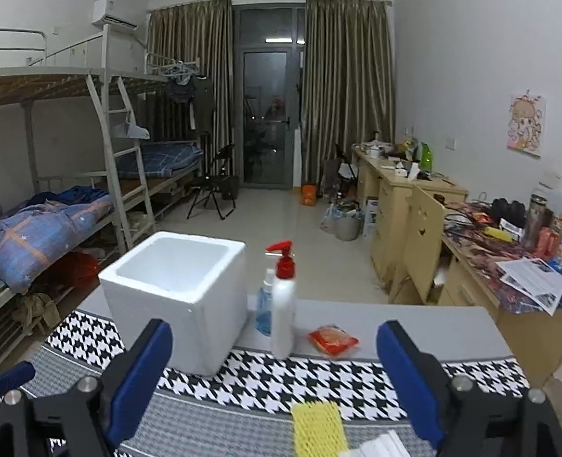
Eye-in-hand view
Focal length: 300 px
i need the depth for the spot at (159, 228)
A. 4.3 feet
B. 19.8 feet
C. 42.5 feet
D. 9.2 feet
Answer: D
Give me the range from the camera to the spot at (401, 15).
A. 26.6 feet
B. 18.4 feet
C. 12.7 feet
D. 8.8 feet
Answer: D
Need depth of the spot at (132, 156) from the camera.
A. 18.2 feet
B. 5.8 feet
C. 10.3 feet
D. 3.3 feet
Answer: C
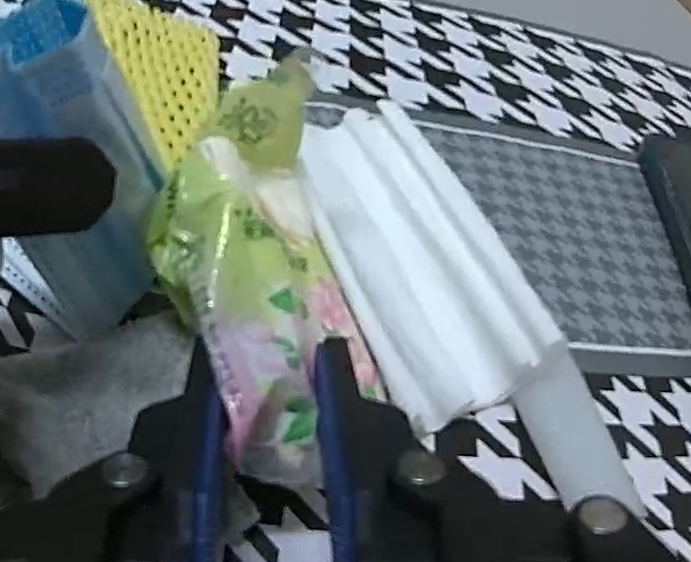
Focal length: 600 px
i need the depth for the spot at (427, 122)
A. 0.8 feet
B. 1.7 feet
Answer: A
Give me the range from the camera to the spot at (433, 180).
A. 0.3 feet
B. 1.2 feet
C. 0.6 feet
D. 2.5 feet
Answer: C
Need depth of the spot at (659, 399) from the camera.
A. 0.6 feet
B. 0.1 feet
C. 0.3 feet
D. 1.1 feet
Answer: A
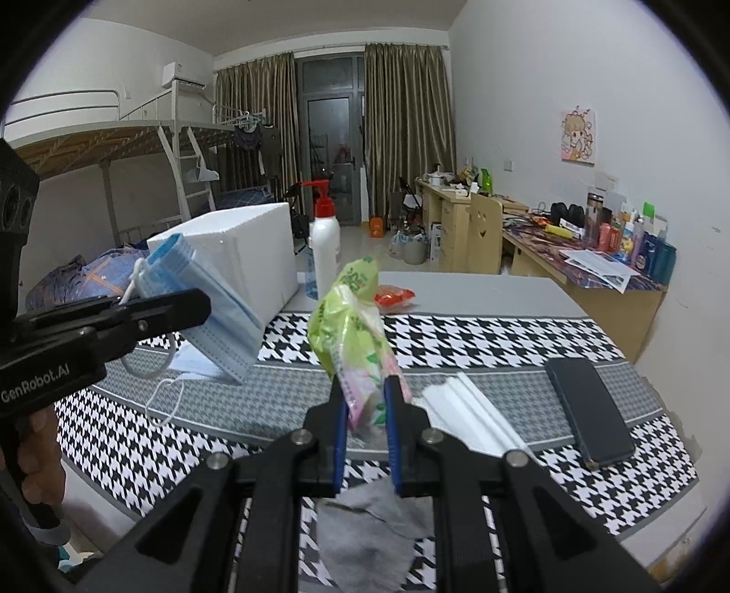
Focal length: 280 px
i need the depth for the spot at (588, 385)
A. 0.2 feet
B. 0.4 feet
C. 0.8 feet
D. 1.6 feet
Answer: C
Give me the range from the camera to the spot at (274, 339).
A. 2.8 feet
B. 1.2 feet
C. 0.8 feet
D. 1.9 feet
Answer: B
Need depth of the spot at (323, 160) from the camera.
A. 11.5 feet
B. 7.5 feet
Answer: A
